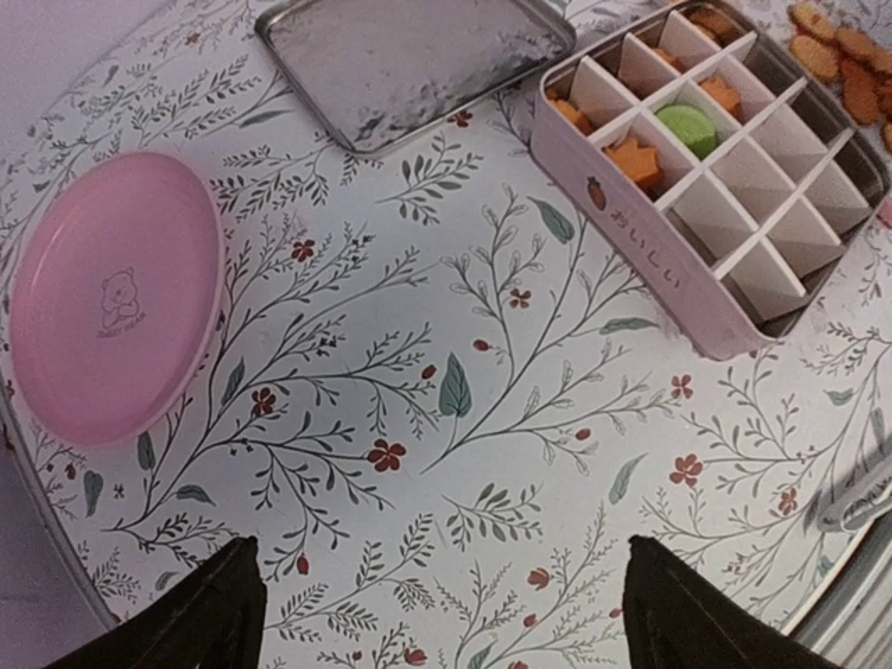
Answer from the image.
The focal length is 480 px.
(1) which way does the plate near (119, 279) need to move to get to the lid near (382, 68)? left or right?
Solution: right
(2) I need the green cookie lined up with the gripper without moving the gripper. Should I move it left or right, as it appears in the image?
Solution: left
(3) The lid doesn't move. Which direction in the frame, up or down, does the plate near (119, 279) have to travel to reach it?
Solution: up
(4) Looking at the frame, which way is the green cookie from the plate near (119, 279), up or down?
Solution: up
